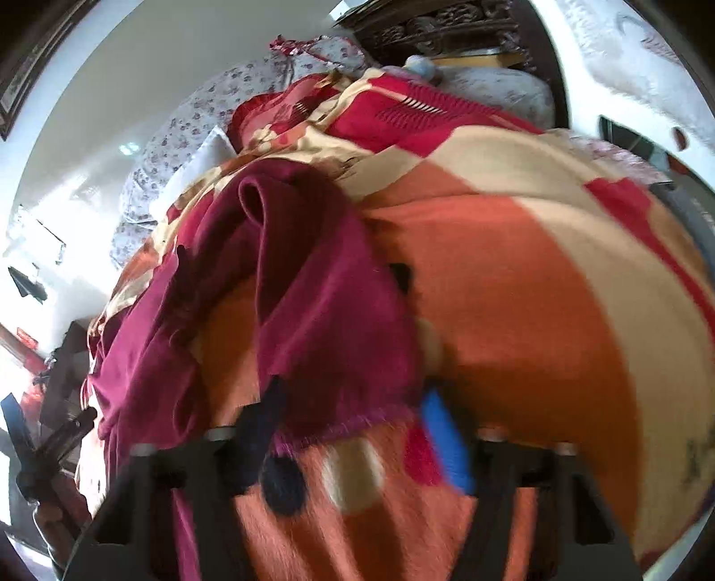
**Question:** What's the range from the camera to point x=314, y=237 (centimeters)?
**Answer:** 19.8

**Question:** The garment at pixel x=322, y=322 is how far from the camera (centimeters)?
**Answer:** 15.5

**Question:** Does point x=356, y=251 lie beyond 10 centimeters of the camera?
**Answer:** Yes

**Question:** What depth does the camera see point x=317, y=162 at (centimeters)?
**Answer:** 35.1

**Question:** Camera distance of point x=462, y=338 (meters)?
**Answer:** 0.118

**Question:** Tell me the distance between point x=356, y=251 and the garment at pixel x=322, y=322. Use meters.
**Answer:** 0.053

